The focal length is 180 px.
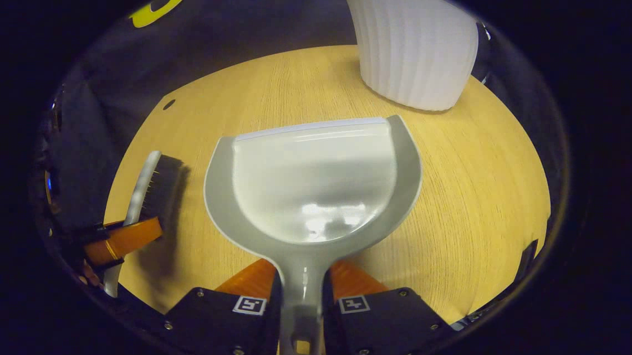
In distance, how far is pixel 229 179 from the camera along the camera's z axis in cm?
17.7

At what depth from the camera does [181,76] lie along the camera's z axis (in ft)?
1.47

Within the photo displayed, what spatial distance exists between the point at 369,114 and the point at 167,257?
1.305ft

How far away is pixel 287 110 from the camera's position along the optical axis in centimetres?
27.3

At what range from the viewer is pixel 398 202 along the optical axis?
0.470 ft

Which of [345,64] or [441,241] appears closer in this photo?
[441,241]

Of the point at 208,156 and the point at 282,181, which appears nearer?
the point at 282,181

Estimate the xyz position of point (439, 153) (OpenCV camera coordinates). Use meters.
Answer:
(0.169, -0.037, 0.199)

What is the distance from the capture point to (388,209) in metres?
0.15

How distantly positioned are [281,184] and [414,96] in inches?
9.63

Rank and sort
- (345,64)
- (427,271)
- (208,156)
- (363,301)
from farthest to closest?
(345,64), (208,156), (427,271), (363,301)

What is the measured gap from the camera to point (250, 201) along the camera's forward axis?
0.17m

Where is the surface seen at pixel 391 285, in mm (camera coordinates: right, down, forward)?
(77, 121, 135)

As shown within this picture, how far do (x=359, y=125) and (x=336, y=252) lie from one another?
0.14 m

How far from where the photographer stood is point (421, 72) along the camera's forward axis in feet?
0.56

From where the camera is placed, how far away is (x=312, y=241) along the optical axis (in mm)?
152

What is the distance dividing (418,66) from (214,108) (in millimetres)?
400

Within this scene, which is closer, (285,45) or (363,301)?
(363,301)

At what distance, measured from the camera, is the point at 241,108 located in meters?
0.30

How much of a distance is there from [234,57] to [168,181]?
0.54 m

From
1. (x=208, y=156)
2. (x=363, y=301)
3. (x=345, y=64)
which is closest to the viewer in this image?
(x=363, y=301)

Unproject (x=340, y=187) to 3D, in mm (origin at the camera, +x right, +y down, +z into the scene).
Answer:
(24, 11, 171)
